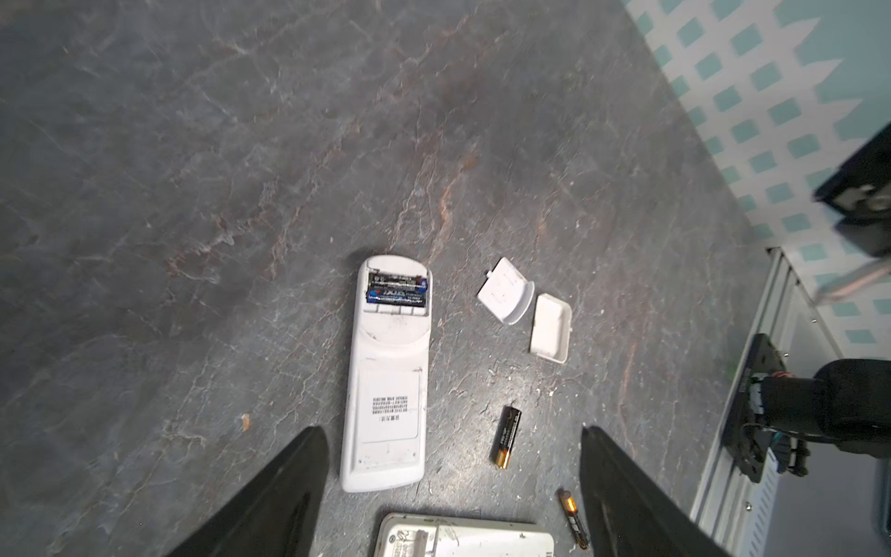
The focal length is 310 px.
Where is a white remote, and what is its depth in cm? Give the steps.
Location: (385, 424)
Endpoints: (349, 372), (427, 376)
Apparent span = √((427 - 349)² + (376 - 372)²) = 78 px
Actual span ≈ 5.5 cm
Distance from the camera = focal length · actual span / apparent span = 310 · 5.5 / 78 = 21.9 cm
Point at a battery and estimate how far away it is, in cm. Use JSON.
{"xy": [512, 420], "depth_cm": 25.8}
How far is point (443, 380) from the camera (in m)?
0.25
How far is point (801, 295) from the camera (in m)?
0.58
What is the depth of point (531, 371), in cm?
28.6
